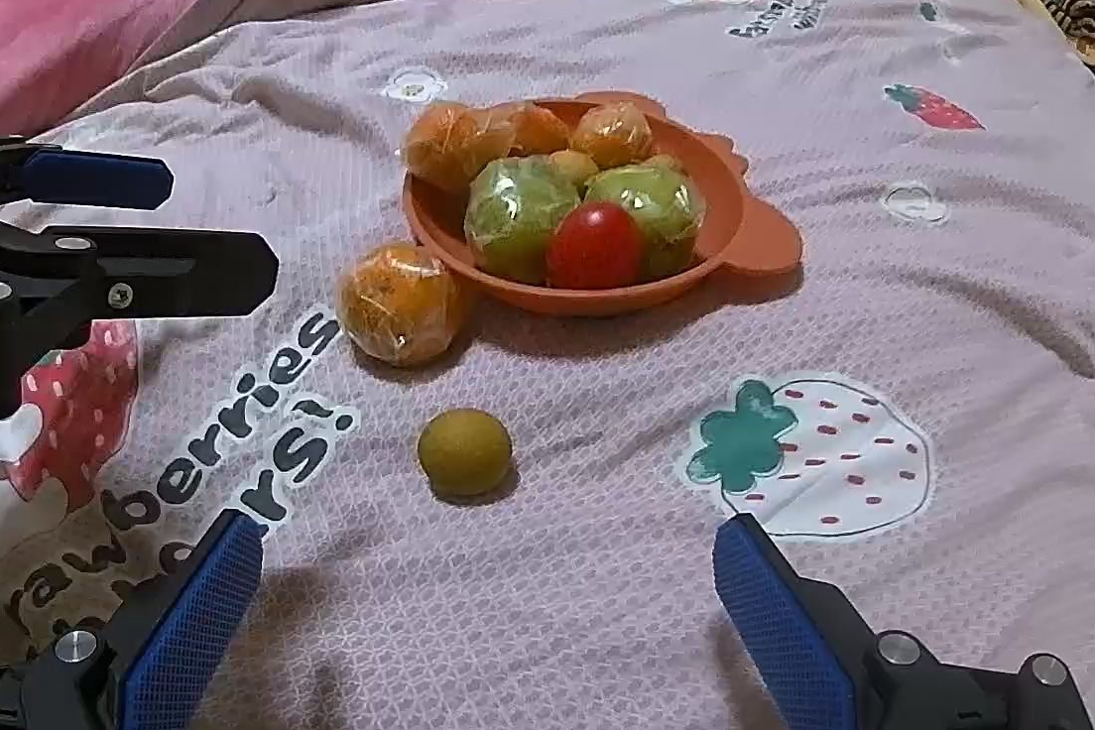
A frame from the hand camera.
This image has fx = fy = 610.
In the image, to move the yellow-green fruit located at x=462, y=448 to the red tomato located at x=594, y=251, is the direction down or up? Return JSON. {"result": "up"}
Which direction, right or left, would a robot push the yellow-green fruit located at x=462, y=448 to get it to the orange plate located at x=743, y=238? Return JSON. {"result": "right"}
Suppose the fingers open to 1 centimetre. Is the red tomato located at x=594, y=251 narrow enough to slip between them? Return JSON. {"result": false}
